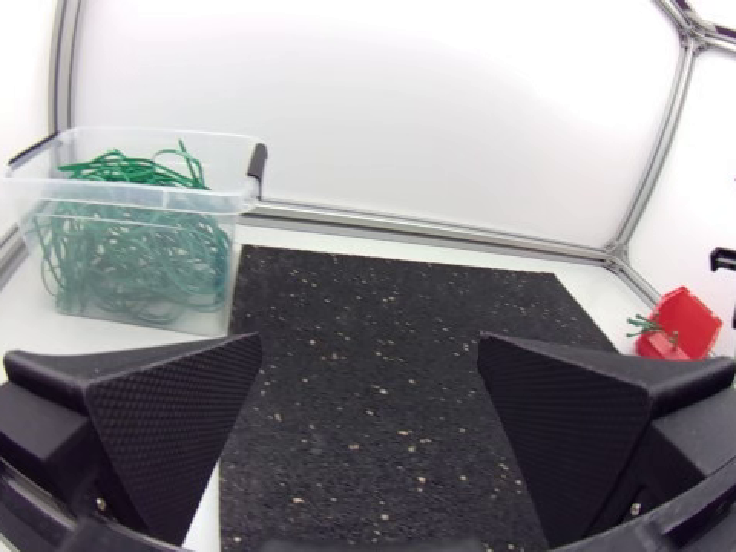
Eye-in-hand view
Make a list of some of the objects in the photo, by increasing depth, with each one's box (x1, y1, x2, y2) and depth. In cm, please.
clear plastic bin: [3, 127, 267, 336], 27.0 cm
black speckled rubber mat: [221, 247, 613, 550], 29.6 cm

